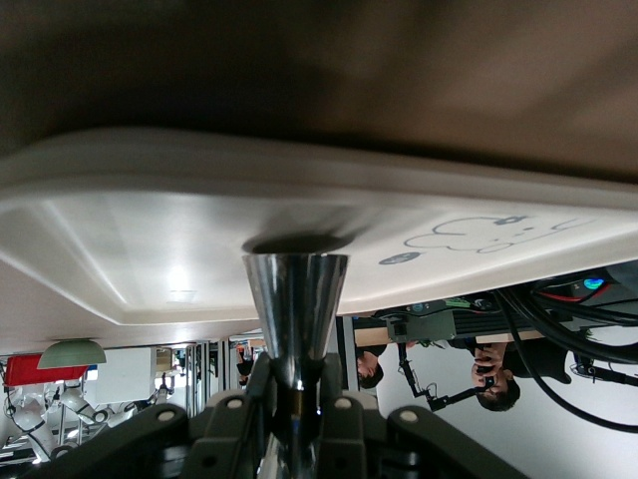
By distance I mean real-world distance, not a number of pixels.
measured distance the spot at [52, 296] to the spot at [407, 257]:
21 cm
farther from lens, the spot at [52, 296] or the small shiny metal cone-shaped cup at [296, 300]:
the spot at [52, 296]
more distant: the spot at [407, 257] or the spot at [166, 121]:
the spot at [407, 257]
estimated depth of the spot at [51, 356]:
82 cm
